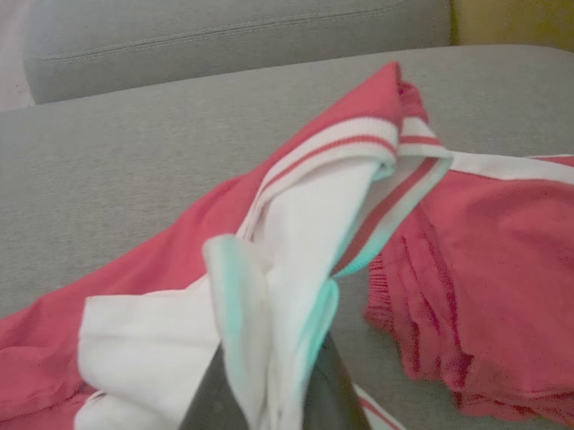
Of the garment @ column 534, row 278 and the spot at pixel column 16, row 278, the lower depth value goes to the garment @ column 534, row 278.
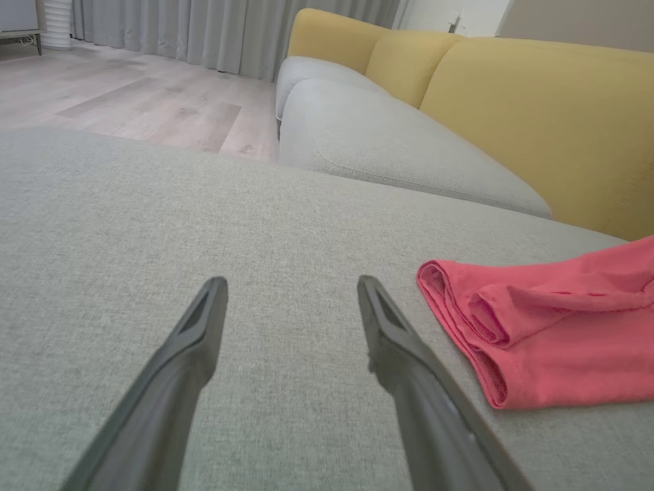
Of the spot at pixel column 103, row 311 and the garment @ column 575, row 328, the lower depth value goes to the spot at pixel column 103, row 311.
